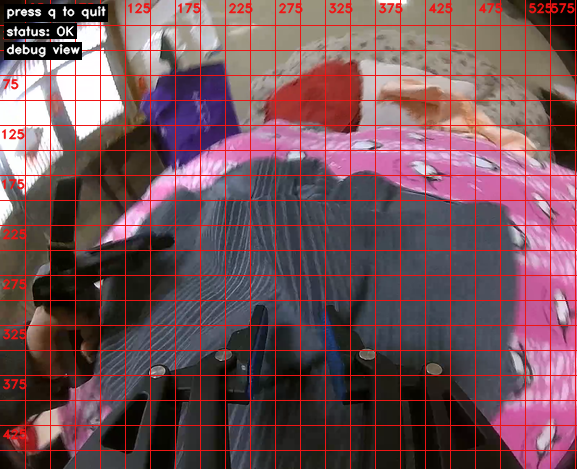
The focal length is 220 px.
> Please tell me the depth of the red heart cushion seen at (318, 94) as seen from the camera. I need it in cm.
62.0 centimeters
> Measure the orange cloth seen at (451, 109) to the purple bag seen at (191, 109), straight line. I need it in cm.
73.2 centimeters
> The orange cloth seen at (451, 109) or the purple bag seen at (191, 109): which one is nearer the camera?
The orange cloth
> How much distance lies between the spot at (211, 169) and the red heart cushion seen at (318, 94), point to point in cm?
54.3 centimeters
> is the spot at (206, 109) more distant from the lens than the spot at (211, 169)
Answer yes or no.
Yes
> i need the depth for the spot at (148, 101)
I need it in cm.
46.8 centimeters
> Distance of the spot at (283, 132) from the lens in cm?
42.0 centimeters
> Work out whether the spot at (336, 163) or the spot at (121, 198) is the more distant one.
The spot at (121, 198)
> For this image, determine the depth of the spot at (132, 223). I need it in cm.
37.9 centimeters
